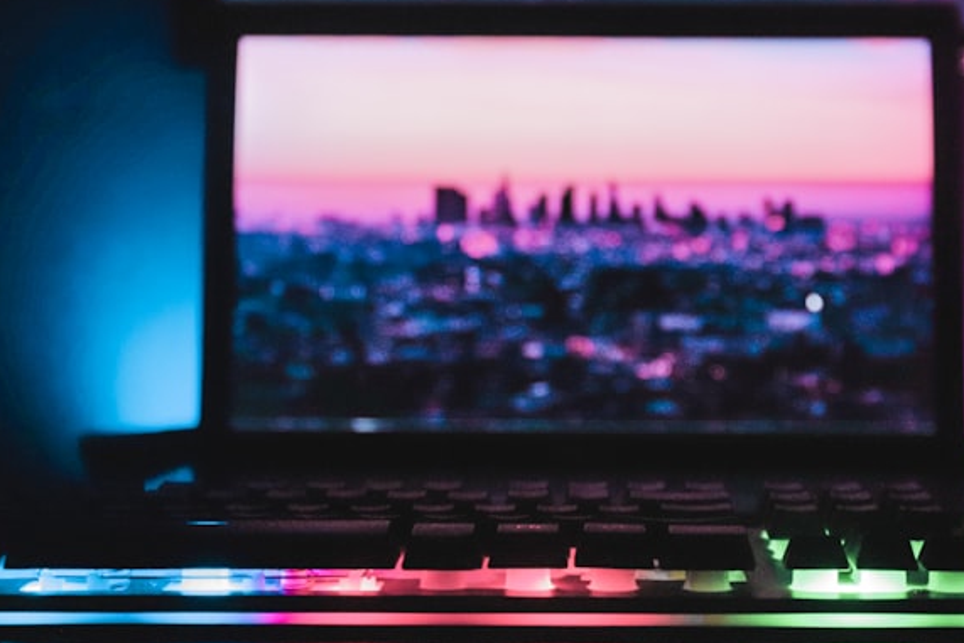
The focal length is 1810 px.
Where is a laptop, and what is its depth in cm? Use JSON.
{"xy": [586, 243], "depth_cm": 89.1}
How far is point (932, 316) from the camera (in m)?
0.89
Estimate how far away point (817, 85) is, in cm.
90.2
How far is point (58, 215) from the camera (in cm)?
91.1
